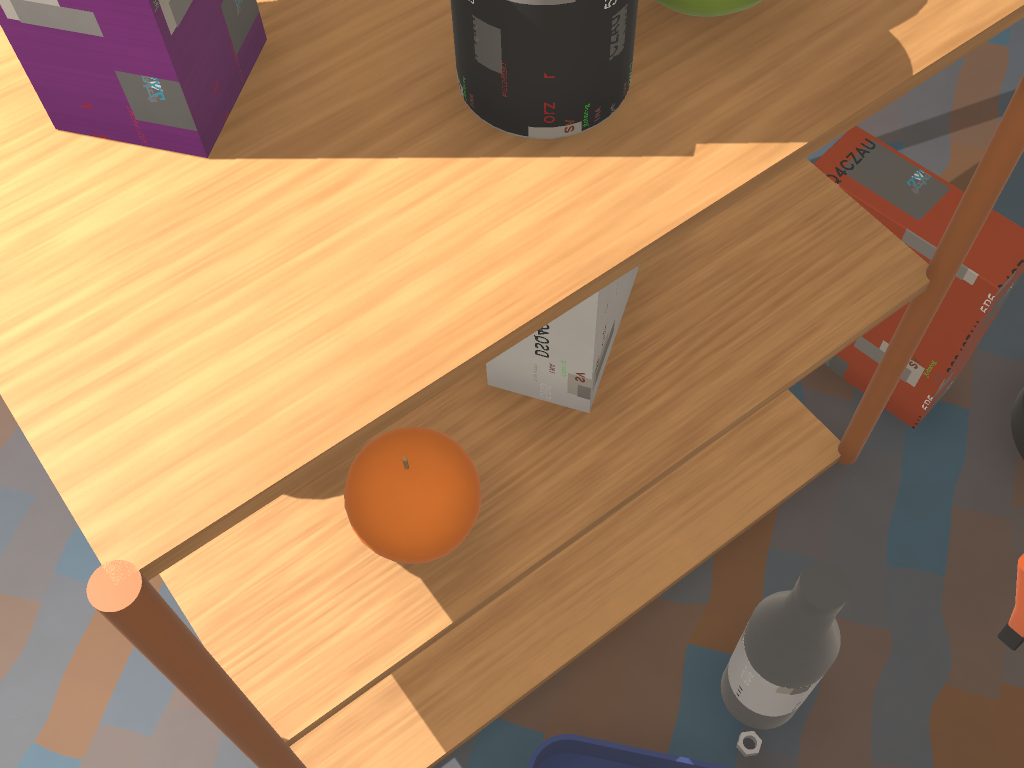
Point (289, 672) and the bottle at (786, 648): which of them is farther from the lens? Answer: The bottle at (786, 648).
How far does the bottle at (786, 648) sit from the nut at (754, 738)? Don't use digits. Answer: One hundred fifty-eight millimetres.
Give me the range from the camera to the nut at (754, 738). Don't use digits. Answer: Eight hundred fifty-three millimetres.
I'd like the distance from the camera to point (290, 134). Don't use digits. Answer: Four hundred eighty millimetres.
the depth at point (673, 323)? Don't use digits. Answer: Seven hundred thirty-one millimetres.
